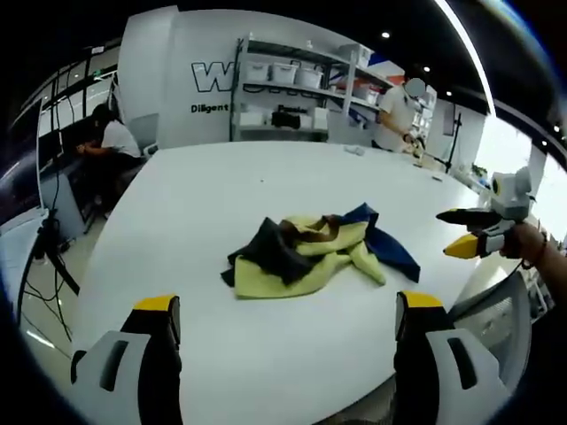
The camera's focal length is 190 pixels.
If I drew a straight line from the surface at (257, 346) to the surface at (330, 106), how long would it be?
3.4 metres
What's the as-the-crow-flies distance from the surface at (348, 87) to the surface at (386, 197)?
2.3 metres
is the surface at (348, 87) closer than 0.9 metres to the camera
no
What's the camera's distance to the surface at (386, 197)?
0.6 metres
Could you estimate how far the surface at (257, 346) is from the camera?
0.2 metres
